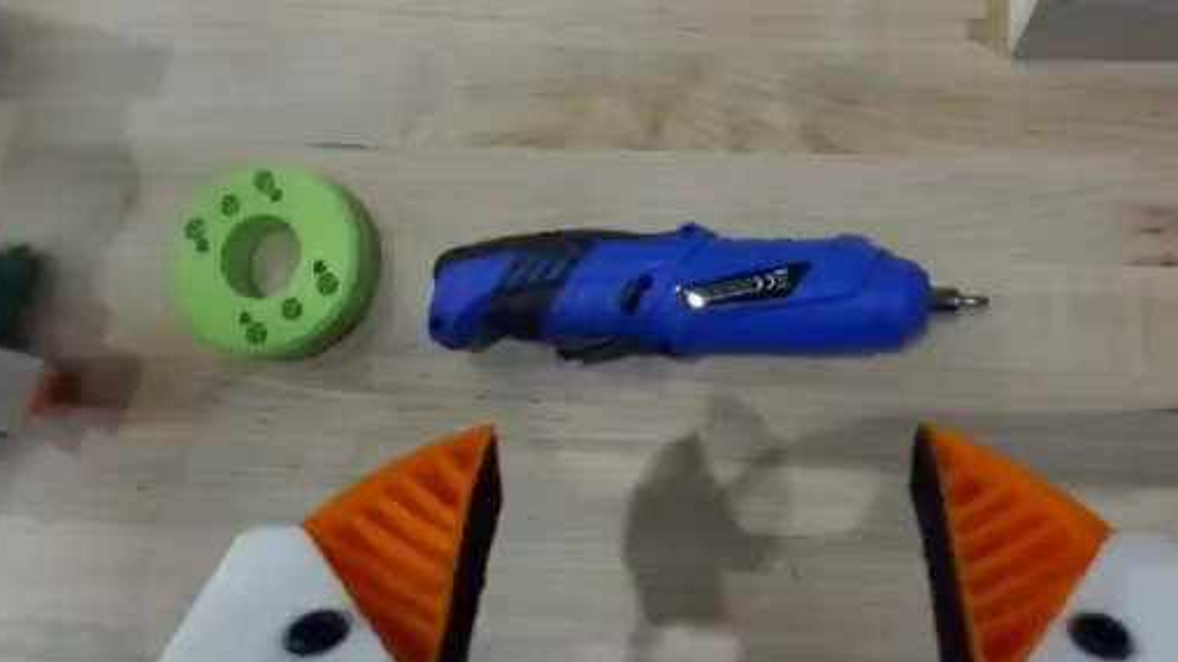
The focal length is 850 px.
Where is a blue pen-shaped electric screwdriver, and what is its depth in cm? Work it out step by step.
Pixel: (607, 293)
Opposite edges: (432, 299), (929, 286)
Span in the image = sqrt((929 - 432)^2 + (299 - 286)^2) = 497 px
True span: about 19.8 cm
Depth = focal length * true span / span in the image = 850 * 19.8 / 497 = 33.9 cm
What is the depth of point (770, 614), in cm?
35.7
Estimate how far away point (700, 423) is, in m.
0.367
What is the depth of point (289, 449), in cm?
38.6
